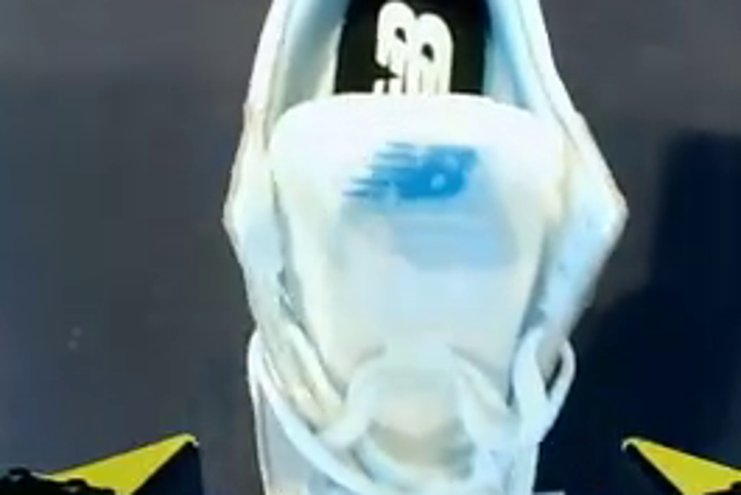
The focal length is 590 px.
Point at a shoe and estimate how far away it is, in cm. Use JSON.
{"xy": [415, 275], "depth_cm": 14.2}
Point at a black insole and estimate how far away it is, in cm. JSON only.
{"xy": [409, 37], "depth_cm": 20.4}
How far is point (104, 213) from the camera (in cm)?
24.0
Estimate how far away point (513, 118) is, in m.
0.135
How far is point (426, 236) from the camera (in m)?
0.139
